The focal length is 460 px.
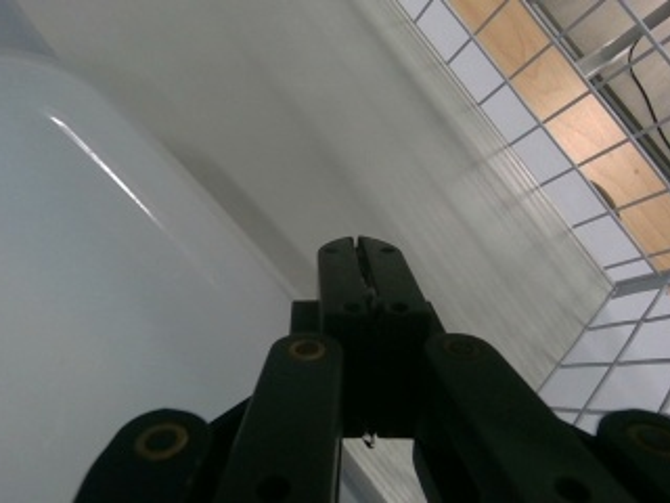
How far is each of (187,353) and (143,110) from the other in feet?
0.287

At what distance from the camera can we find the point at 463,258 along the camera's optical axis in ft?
0.633

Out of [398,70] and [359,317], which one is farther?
[398,70]

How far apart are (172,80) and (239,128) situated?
0.030 metres

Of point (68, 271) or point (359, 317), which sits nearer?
point (359, 317)

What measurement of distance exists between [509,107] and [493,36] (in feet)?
0.157

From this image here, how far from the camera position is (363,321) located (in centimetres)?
7.9

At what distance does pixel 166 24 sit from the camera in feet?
0.567

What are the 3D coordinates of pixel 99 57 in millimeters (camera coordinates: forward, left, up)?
(159, 85, 70)

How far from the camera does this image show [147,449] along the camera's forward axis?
0.172 ft

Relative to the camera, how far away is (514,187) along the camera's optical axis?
21.6cm

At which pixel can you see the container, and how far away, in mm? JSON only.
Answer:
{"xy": [32, 260], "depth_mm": 145}

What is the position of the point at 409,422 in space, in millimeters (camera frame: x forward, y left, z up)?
(82, -13, -31)

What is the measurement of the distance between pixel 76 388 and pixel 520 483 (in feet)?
0.453

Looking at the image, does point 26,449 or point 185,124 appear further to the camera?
point 185,124

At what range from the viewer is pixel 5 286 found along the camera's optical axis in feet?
0.460

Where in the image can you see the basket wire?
(608, 210)

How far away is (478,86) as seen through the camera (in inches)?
8.93

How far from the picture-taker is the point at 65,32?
15.7cm
